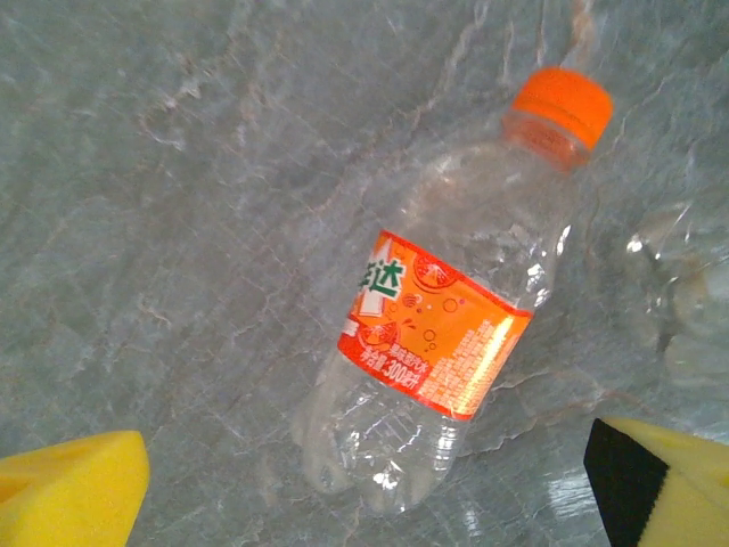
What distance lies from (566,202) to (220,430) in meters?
0.188

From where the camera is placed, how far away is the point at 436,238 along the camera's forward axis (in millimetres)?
136

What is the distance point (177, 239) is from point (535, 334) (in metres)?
0.168

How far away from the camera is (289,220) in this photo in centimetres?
19.9

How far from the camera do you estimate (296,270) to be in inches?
7.95

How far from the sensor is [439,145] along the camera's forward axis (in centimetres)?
17.9

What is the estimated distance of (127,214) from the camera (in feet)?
0.729

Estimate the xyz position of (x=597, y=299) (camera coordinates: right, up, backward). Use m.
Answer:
(0.091, -0.009, -0.170)

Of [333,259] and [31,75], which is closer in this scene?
[333,259]

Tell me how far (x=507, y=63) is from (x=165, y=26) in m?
0.153

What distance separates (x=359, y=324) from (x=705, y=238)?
0.128 m

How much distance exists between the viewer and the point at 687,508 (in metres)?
0.063

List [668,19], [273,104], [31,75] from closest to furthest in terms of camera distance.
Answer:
[668,19], [273,104], [31,75]

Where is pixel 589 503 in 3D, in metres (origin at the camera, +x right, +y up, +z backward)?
(0.094, -0.093, -0.181)

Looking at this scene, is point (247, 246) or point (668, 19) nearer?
point (668, 19)

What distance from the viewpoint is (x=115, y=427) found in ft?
0.795

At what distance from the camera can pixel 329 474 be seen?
0.464 feet
